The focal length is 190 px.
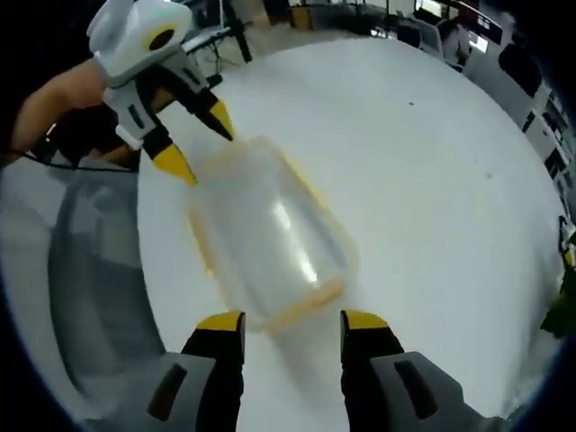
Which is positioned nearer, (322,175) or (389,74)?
(322,175)

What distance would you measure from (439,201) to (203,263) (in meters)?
0.33

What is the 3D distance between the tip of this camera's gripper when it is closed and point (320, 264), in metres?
0.08

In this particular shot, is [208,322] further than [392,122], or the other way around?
[392,122]

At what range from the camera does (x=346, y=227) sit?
0.21m

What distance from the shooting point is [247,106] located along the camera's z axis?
0.34 metres

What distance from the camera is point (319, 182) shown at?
0.787 feet

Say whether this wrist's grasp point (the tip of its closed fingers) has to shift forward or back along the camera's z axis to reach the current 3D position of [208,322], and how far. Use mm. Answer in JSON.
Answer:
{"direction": "back", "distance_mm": 47}

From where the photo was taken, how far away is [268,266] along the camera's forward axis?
0.689 feet

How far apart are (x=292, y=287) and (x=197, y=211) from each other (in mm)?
173

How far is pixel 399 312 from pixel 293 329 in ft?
0.38

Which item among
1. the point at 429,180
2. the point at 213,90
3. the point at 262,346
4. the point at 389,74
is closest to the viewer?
the point at 262,346

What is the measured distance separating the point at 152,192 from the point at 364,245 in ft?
1.22

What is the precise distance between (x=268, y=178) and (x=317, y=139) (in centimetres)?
9.7

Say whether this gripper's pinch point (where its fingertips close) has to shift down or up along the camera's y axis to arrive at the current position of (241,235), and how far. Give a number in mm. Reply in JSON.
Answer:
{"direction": "up", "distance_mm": 38}

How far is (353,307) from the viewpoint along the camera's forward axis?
17.9cm

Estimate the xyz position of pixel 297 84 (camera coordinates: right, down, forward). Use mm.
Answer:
(14, -310, 348)

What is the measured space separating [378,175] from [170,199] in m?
0.33

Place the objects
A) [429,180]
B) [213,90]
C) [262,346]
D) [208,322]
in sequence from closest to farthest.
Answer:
[208,322] → [262,346] → [429,180] → [213,90]

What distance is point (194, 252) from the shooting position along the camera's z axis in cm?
23.2

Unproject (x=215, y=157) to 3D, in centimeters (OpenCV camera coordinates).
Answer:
(-12.8, -10.9, 29.2)

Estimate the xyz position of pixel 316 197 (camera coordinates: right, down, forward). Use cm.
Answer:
(3.1, -3.0, 23.3)

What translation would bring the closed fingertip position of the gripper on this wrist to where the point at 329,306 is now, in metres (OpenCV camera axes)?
(0.029, 0.034, 0.056)

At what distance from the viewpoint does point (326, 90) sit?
1.059 ft

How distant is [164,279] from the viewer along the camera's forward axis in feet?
0.74

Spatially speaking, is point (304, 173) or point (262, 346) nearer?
point (262, 346)

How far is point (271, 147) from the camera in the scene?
277mm
